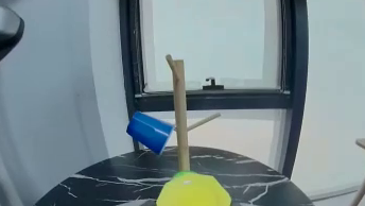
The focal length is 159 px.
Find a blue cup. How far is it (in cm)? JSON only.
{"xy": [150, 129], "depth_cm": 27.8}
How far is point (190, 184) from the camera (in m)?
0.111
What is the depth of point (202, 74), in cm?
88.1
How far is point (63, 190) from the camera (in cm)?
41.5
